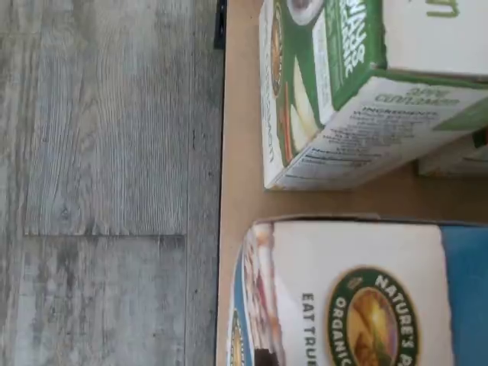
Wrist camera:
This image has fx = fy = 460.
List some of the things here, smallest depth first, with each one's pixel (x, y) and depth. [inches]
green and white box: [353, 92]; 5.5 in
green and white box: [467, 155]; 10.7 in

